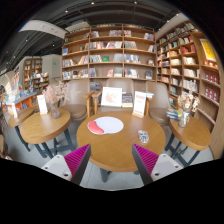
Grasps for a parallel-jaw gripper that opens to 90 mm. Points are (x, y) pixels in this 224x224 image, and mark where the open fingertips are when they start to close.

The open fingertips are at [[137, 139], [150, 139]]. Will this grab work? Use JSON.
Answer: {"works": true}

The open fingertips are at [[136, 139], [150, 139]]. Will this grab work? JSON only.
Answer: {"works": true}

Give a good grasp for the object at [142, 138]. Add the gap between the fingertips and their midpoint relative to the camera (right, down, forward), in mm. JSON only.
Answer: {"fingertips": [[136, 136], [149, 137]], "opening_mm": 84, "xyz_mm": [193, 156, 508]}

